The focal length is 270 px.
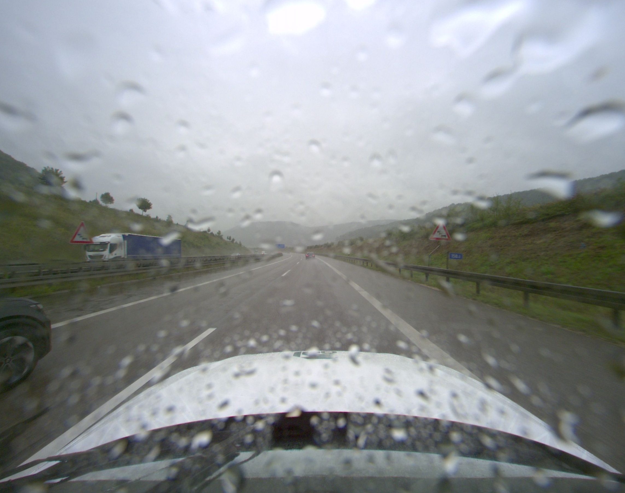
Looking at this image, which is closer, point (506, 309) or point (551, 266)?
point (506, 309)

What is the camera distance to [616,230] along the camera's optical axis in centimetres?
1031

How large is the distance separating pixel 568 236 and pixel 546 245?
34.0 inches

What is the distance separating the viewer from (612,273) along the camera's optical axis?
27.3 ft

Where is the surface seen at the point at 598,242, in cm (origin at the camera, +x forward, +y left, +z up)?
(1035, -1102, 15)

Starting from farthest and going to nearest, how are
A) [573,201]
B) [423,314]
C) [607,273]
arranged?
[573,201] → [607,273] → [423,314]

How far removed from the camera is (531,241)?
1369cm

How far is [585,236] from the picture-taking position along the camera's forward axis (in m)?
11.1

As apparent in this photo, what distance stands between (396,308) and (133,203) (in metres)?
13.4

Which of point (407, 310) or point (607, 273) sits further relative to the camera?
point (607, 273)

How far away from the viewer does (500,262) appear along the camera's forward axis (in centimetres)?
1384

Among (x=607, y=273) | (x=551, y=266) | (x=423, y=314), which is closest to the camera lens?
(x=423, y=314)

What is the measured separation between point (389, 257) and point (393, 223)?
67.8 feet

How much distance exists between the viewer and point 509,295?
10.1 m

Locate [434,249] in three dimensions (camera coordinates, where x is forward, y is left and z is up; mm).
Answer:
(11639, -5277, -144)

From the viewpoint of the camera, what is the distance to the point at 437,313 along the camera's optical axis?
6254 mm

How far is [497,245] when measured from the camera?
1595 centimetres

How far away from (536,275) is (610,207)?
5390 mm

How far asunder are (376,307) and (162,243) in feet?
131

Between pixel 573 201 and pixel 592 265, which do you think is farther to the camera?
pixel 573 201

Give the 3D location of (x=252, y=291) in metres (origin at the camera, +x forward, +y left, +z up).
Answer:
(10.15, 2.33, -1.72)

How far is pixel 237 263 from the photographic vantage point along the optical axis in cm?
3662

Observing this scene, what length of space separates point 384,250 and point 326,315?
3560cm
